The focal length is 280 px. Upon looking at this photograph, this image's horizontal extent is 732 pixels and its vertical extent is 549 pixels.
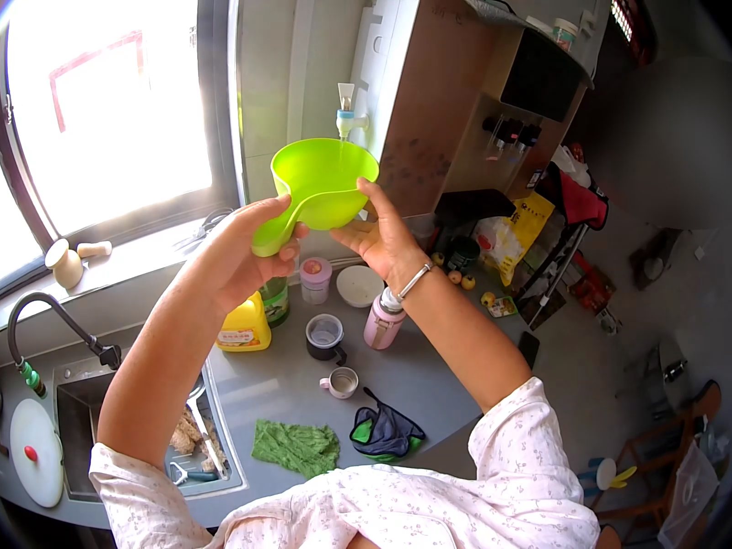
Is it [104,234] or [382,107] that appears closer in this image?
[382,107]

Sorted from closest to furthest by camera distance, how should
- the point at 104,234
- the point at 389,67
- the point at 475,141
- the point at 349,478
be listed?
the point at 389,67 < the point at 349,478 < the point at 475,141 < the point at 104,234

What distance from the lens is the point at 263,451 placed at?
515 millimetres

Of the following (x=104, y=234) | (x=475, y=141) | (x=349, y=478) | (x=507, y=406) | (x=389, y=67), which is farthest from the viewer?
(x=104, y=234)

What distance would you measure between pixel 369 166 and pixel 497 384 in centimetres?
35.9

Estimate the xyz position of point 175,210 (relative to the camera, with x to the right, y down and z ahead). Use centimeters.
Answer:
(-52.8, -17.5, 63.8)

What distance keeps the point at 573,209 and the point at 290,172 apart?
0.736 m

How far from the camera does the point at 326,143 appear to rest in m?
0.418

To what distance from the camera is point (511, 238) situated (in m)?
0.834

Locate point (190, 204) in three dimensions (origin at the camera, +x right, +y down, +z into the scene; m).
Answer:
(-0.474, -0.187, 0.640)

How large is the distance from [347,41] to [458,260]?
0.753 m

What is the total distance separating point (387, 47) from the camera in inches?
11.36

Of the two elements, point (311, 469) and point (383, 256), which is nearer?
point (383, 256)

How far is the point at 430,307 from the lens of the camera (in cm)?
32.5

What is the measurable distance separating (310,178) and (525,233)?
2.330 ft

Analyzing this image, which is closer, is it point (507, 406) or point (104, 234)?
point (507, 406)

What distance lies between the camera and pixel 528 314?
1961 millimetres

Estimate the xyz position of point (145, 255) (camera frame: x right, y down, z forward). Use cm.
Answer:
(-54.9, -4.5, 54.7)

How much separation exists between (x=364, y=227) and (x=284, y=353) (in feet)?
2.919

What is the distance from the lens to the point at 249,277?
0.251 metres

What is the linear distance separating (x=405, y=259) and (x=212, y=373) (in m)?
0.596

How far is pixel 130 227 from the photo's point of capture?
1.988ft

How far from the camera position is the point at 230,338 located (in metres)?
0.590
